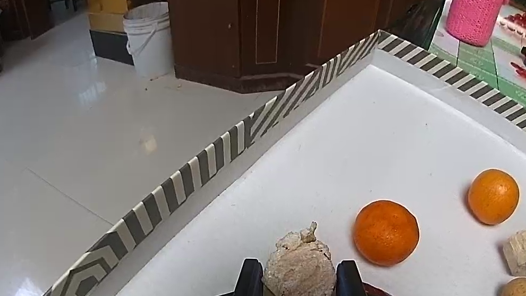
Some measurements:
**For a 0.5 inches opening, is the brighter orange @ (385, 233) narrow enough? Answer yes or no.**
no

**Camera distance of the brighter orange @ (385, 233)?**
0.138 meters

